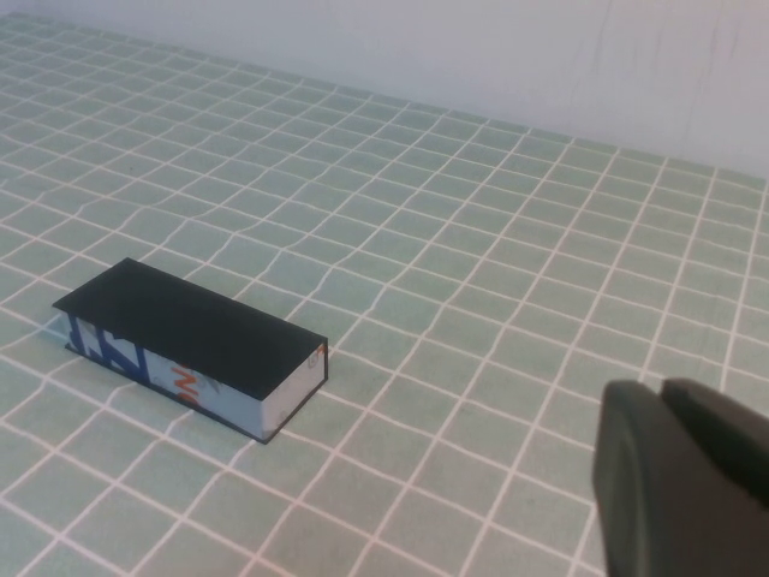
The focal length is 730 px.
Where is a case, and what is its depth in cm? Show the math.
Pixel: (198, 346)
Endpoints: (81, 287), (309, 397)
Apparent size = sqrt((309 - 81)^2 + (397 - 287)^2) = 253 px
Real size: about 17.0 cm
Distance from the camera = focal length * real size / apparent size = 730 * 17.0 / 253 = 49.1 cm
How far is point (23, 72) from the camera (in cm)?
94.6
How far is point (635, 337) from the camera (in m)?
0.562
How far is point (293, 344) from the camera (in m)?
0.474
